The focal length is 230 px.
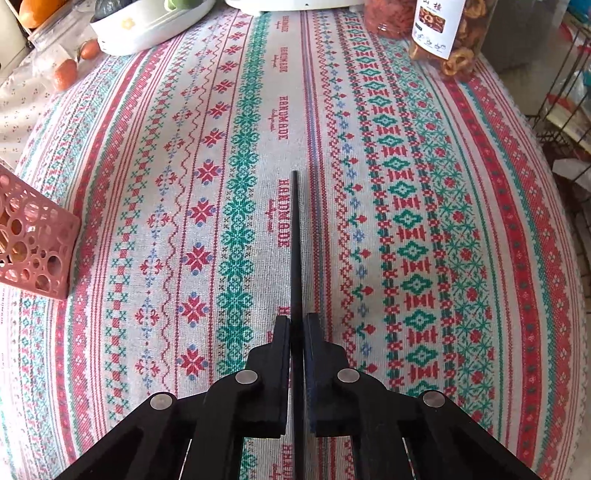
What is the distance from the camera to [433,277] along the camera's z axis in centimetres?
12.6

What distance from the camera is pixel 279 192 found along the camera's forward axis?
151mm

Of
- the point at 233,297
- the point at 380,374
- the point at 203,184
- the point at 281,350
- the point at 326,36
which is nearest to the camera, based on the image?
the point at 281,350

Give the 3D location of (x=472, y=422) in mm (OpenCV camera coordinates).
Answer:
(49, 48, 51)

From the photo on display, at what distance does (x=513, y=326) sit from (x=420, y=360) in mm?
59

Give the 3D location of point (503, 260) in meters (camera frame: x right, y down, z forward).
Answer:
(0.117, 0.007, 0.121)

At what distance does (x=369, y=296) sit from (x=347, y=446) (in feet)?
0.256

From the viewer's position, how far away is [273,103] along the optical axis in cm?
17.3

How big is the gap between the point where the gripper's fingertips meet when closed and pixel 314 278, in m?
0.023

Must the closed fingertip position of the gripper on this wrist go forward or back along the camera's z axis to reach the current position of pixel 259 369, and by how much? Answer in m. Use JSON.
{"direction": "back", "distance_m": 0.044}

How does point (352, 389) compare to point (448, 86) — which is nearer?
point (352, 389)

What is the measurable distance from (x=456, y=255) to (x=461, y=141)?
0.272 feet

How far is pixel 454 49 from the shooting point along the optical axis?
13.5cm

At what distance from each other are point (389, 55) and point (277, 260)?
199mm

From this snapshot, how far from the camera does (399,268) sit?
0.131m

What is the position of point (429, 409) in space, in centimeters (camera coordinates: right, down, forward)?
(3.8, 4.6, 6.0)

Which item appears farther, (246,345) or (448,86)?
(448,86)

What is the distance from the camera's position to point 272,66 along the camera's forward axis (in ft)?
0.613

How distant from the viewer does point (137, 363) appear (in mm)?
130

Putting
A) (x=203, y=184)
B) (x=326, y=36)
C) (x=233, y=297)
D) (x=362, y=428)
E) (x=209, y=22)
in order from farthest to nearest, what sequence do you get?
(x=209, y=22) → (x=326, y=36) → (x=203, y=184) → (x=233, y=297) → (x=362, y=428)

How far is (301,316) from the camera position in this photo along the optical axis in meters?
0.124

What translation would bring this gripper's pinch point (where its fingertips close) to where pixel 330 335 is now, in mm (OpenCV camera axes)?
(15, 5, -4)

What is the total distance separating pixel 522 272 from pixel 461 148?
3.46 inches

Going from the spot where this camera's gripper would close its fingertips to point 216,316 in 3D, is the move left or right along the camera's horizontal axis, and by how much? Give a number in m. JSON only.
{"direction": "left", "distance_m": 0.043}

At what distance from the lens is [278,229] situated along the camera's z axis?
14.5cm

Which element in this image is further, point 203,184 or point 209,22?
point 209,22

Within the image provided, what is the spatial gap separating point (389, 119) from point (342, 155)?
4.6 cm
